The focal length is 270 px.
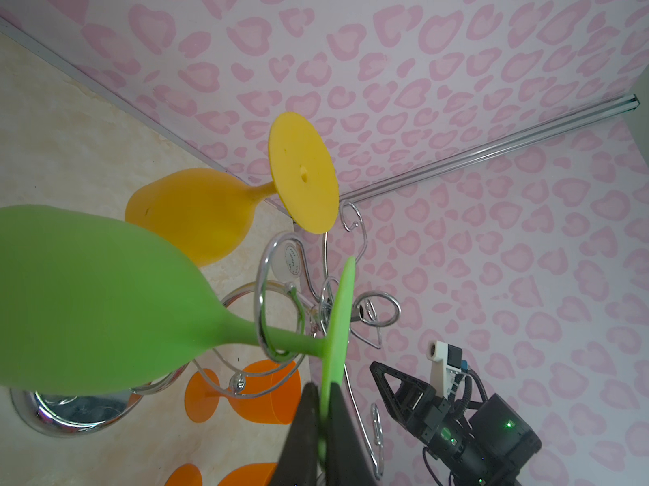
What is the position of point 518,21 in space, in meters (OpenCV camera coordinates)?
(0.336, -0.360, 0.479)

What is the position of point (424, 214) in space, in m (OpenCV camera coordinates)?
(0.305, -0.081, 0.843)

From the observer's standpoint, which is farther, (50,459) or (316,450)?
(50,459)

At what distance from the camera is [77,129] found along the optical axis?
37.0 centimetres

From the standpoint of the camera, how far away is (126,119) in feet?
1.457

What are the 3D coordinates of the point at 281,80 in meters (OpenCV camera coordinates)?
(-0.078, -0.276, 0.493)

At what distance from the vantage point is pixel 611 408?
613 mm

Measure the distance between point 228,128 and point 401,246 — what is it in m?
0.574

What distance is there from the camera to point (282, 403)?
1.265 ft

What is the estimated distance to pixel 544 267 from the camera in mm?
708

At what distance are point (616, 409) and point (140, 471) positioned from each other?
91.7cm

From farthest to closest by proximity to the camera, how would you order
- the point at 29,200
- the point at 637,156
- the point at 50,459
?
the point at 637,156
the point at 29,200
the point at 50,459

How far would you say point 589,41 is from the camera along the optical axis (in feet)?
1.766

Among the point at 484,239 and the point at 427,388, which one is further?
the point at 484,239

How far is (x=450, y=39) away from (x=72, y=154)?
61.7 cm

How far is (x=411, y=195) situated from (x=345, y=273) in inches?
32.55

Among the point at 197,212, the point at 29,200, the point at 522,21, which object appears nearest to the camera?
the point at 197,212

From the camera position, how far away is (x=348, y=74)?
0.509m

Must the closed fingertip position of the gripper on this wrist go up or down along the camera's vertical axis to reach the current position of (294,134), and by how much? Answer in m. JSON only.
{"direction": "up", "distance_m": 0.116}

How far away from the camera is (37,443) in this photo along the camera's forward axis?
26.5cm

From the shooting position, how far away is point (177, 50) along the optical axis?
41.1cm

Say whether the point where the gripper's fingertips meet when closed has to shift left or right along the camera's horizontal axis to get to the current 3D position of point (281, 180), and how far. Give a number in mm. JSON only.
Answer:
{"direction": "left", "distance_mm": 22}

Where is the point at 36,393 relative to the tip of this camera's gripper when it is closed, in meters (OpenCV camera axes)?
(-0.278, 0.087, 0.165)

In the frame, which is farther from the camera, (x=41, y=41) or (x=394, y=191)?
(x=394, y=191)

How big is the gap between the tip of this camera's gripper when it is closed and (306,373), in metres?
0.747

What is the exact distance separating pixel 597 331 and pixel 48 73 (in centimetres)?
112.1

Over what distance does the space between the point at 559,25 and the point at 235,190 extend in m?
0.661
